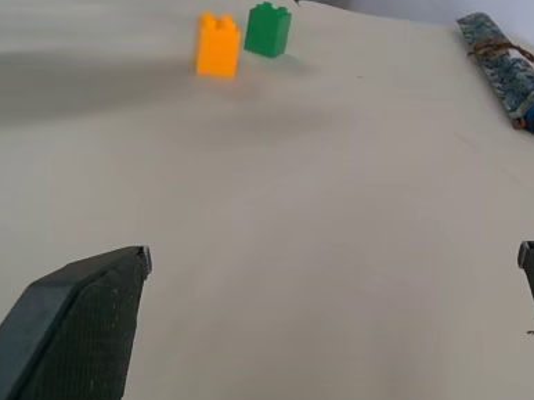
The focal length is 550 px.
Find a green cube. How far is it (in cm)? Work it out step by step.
Position in the image: (270, 20)
Opposite edges: (263, 54), (272, 5)
Size in pixels = √((272 - 263)² + (54 - 5)²) = 50 px
Real size ≈ 4.4 cm
Distance = focal length · real size / size in pixels = 550 · 4.4 / 50 = 48.4 cm
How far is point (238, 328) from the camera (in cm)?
22.0
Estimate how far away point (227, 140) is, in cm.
35.5
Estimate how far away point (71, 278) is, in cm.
7.6
